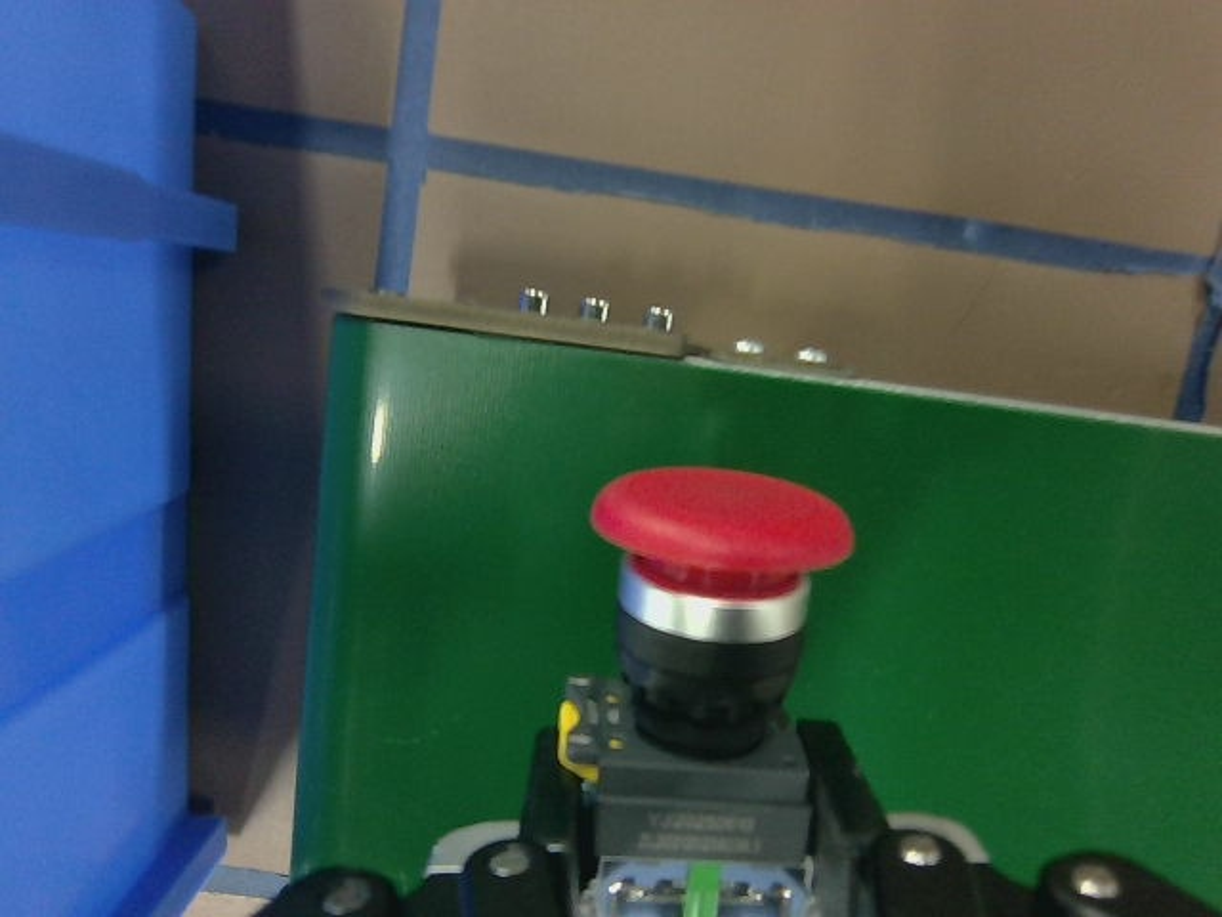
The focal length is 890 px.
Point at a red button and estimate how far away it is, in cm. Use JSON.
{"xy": [718, 530], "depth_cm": 12.1}
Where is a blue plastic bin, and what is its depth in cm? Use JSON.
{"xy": [104, 218], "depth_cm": 18.6}
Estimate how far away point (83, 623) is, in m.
0.207
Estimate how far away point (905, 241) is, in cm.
26.0
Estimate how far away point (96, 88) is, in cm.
19.1
